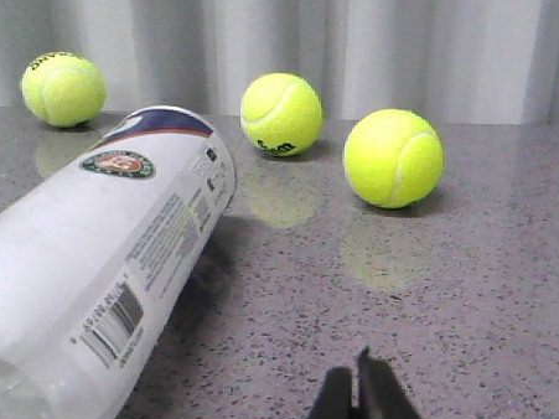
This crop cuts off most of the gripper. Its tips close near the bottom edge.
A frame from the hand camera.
<question>What's the forward offset of the can located at [86, 288] from the fingertips along the tool axis, in centimetres? Number only.</question>
<answer>7.8</answer>
<question>What is the lateral distance, with direction, from the gripper tips to the can located at [86, 288], in centimetres? Number only. Count right as positive.</question>
<answer>-8.6</answer>
